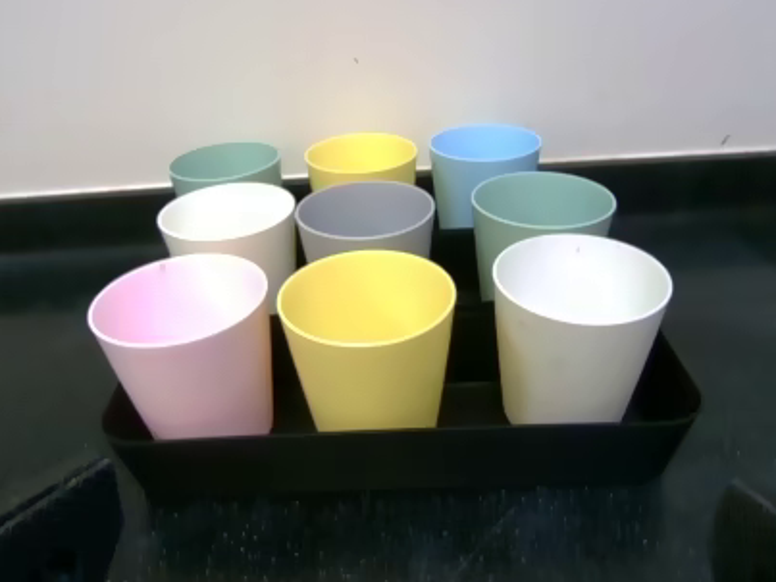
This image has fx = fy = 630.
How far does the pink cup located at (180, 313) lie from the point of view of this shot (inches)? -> In camera coordinates, the pink cup located at (180, 313) has a depth of 11.3 inches.
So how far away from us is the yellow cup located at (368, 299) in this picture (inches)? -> The yellow cup located at (368, 299) lies at roughly 11.6 inches from the camera.
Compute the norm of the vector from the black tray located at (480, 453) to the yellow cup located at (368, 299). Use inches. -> The estimated distance from the yellow cup located at (368, 299) to the black tray located at (480, 453) is 3.4 inches.
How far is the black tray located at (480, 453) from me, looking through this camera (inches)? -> The black tray located at (480, 453) has a depth from the camera of 10.6 inches.
